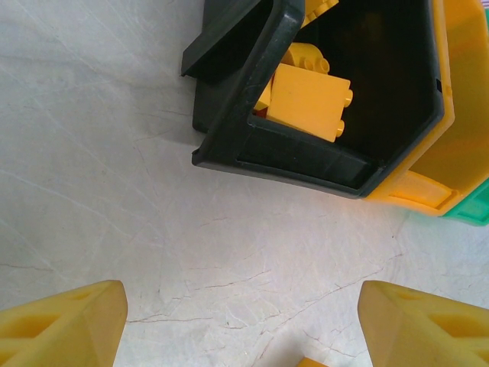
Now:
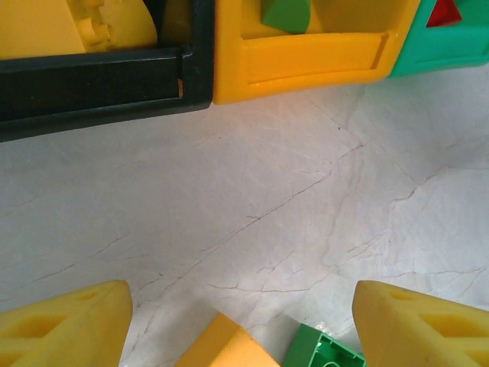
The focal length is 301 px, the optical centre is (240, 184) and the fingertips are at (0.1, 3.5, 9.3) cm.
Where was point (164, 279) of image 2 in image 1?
[281, 316]
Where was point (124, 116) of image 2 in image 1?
[322, 188]
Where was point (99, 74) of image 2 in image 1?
[332, 159]
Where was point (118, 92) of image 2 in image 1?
[330, 172]
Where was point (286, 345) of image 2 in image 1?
out of view
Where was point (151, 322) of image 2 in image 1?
[265, 350]
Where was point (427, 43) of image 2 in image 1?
[468, 204]
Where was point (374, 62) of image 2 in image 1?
[439, 205]
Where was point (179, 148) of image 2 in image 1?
[311, 214]
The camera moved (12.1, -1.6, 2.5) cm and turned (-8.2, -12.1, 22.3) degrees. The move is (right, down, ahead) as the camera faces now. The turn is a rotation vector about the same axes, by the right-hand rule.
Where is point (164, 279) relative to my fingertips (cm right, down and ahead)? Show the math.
In image 1: (281, 316)
Lens distortion: small
Without the rotation = (281, 316) rotated by (8.2, 12.1, -22.3) degrees = (385, 237)
Shift in x = 385 − 164 = 221 px
Pixels from centre = 385 − 240 = 145 px
Depth = (focal length × move right − pixels from centre × move ahead) ÷ shift = (301 × 12.1 − 145 × 2.5) ÷ 221 = (3642.1 − 362.5) ÷ 221 = 3279.6 ÷ 221 = 14.8 cm
Right of the camera = (x − centre x) × depth ÷ focal length = (164 − 240) × 14.8 ÷ 301 = -3.7 cm
Down from the camera = (y − centre y) × depth ÷ focal length = (279 − 184) × 14.8 ÷ 301 = 4.7 cm
From the fingertips = (right, down, depth) − fingertips = (-3.7, 4.7, 14.8) − (0.1, 3.5, 9.3) = (-3.8, 1.2, 5.5) cm
If I closed now, would that point be between the fingertips? no
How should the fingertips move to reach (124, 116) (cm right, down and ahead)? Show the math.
In image 1: (322, 188)
Lens distortion: small
Without the rotation = (322, 188) rotated by (8.2, 12.1, -22.3) degrees = (382, 96)
Shift in x = 382 − 124 = 258 px
Pixels from centre = 382 − 240 = 142 px
Depth = (focal length × move right − pixels from centre × move ahead) ÷ shift = (301 × 12.1 − 142 × 2.5) ÷ 258 = (3642.1 − 355) ÷ 258 = 3287.1 ÷ 258 = 12.7 cm
Right of the camera = (x − centre x) × depth ÷ focal length = (124 − 240) × 12.7 ÷ 301 = -4.9 cm
Down from the camera = (y − centre y) × depth ÷ focal length = (116 − 184) × 12.7 ÷ 301 = -2.9 cm
From the fingertips = (right, down, depth) − fingertips = (-4.9, -2.9, 12.7) − (0.1, 3.5, 9.3) = (-5.0, -6.4, 3.4) cm
If I closed now, would that point be between the fingertips? no
